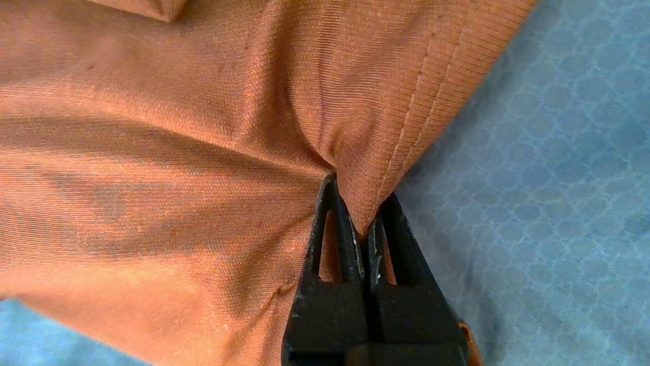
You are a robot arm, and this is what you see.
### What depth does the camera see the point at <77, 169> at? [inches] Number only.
4.9

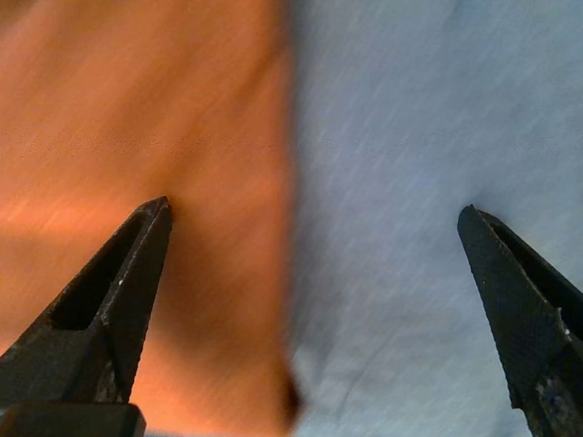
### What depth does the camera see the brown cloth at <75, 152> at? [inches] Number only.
4.8

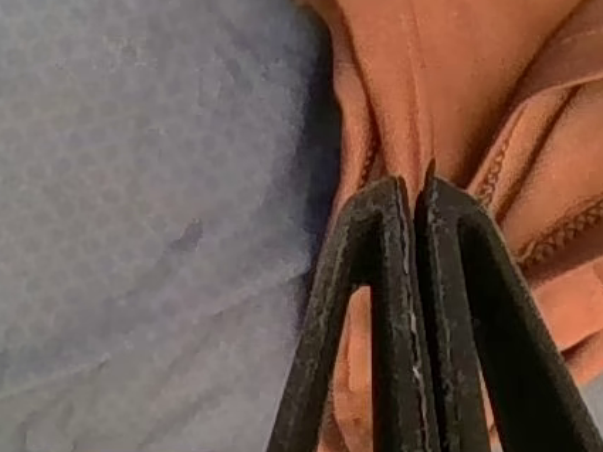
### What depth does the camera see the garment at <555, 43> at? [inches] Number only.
11.7

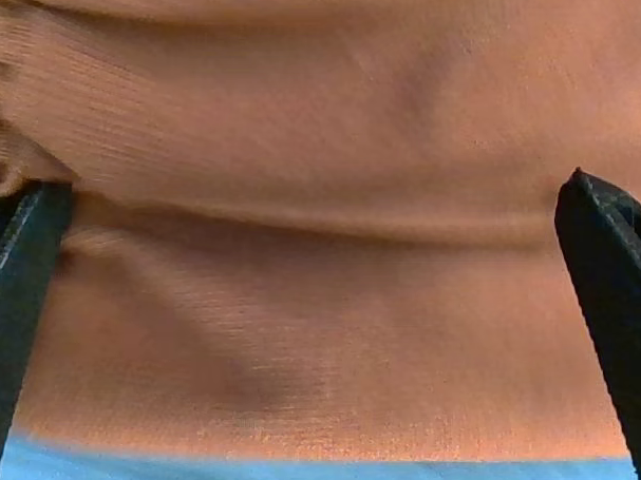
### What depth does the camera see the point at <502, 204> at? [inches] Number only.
5.7

